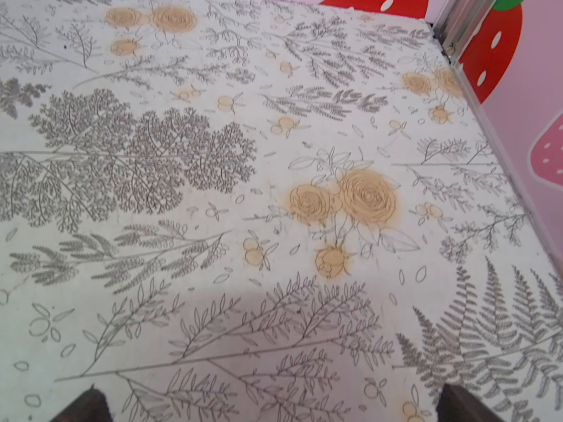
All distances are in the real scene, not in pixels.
The estimated distance from point (17, 290) to point (455, 314) is 0.237 m.
The 3D distance between point (110, 318) and point (396, 402) comes to 0.147 m.
The z-distance from the camera to point (455, 314) is 0.202 m.
Measured from the camera, point (110, 318) is 0.163 m away.
